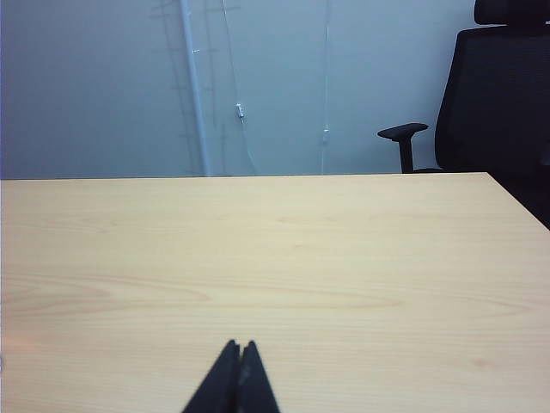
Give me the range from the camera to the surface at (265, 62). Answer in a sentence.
It's 184cm away.

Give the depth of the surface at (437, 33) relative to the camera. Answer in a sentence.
That's 174cm.

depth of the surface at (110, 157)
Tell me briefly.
Around 209cm.

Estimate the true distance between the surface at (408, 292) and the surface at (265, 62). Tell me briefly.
approx 163cm

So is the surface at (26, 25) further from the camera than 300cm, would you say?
nope

